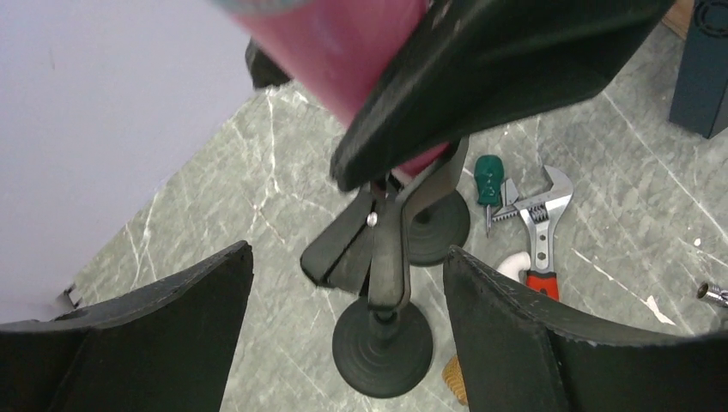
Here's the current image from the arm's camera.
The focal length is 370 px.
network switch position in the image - network switch not found
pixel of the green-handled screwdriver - 489,177
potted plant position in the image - not in frame
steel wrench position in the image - 546,214
